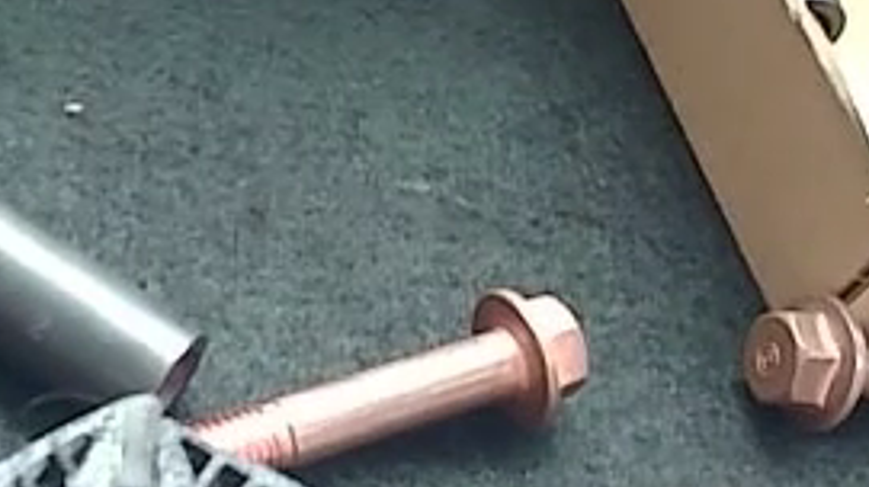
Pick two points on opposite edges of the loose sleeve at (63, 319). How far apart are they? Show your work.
Real size ≈ 1.7 cm
Edges: (23, 379), (99, 268)
Size in the image = √((99 − 23)² + (379 − 268)²) = 135 px
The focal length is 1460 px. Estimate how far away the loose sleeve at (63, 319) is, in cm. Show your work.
Distance = focal length × real size / size in the image = 1460 × 1.7 / 135 = 18.4 cm
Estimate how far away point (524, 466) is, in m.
0.198
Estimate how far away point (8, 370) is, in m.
0.186
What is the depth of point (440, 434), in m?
0.198
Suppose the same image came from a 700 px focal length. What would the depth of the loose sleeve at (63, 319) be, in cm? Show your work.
Distance = focal length × real size / size in the image = 700 × 1.7 / 135 = 8.8 cm
